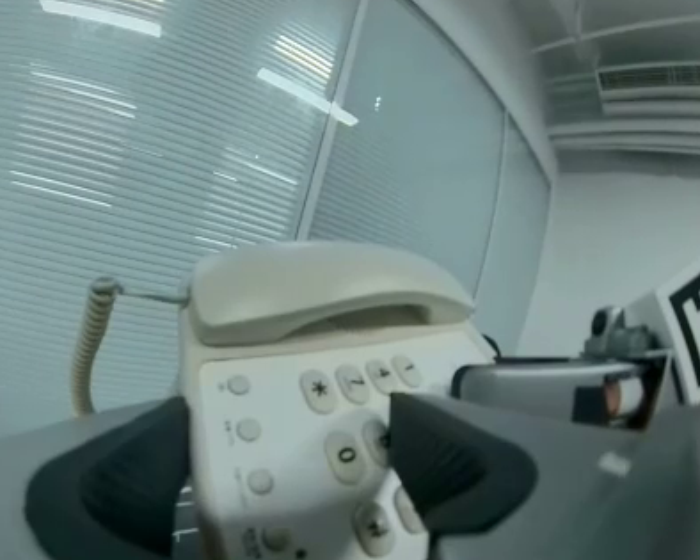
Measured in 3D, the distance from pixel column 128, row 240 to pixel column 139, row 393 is 408mm.
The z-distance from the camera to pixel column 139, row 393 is 528mm.
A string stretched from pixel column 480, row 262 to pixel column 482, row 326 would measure 467mm.
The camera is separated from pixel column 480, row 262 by 1586mm.
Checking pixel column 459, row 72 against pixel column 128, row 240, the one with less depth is pixel column 128, row 240.
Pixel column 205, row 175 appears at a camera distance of 554mm.
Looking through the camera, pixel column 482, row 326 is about 1792mm away.
